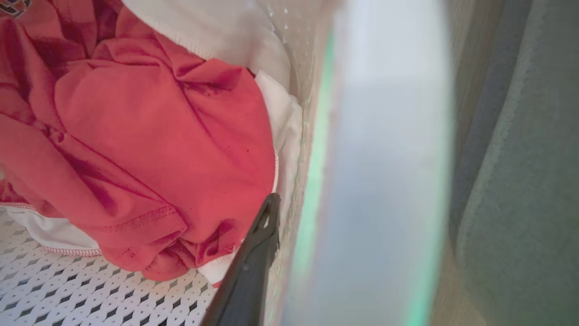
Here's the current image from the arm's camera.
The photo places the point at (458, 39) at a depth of 229 millimetres.
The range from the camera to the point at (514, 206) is 139 millimetres.
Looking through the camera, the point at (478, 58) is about 226 millimetres away.
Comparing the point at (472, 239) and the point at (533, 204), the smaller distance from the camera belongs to the point at (533, 204).
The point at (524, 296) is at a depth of 123 millimetres.
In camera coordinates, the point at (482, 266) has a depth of 156 millimetres.
